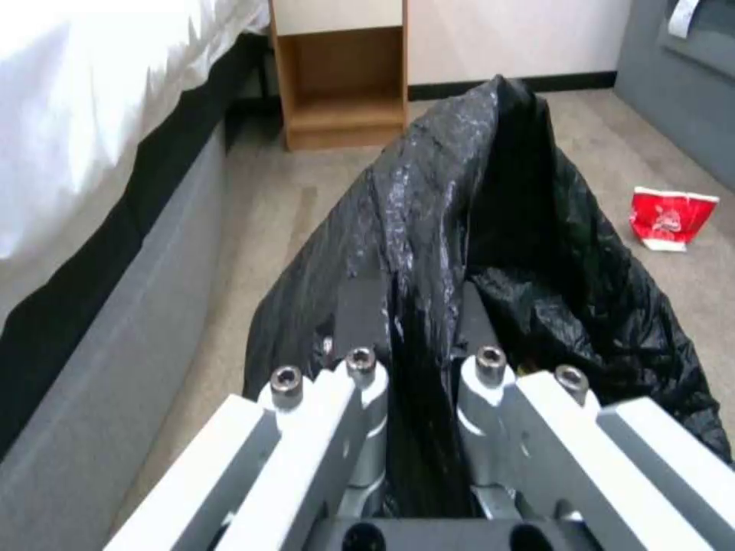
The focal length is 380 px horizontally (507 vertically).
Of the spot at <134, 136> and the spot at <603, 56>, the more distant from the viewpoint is the spot at <603, 56>.
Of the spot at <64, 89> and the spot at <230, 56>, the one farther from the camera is the spot at <230, 56>.
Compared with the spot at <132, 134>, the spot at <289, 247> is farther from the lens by 448 millimeters.
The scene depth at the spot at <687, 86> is 1037 millimeters.
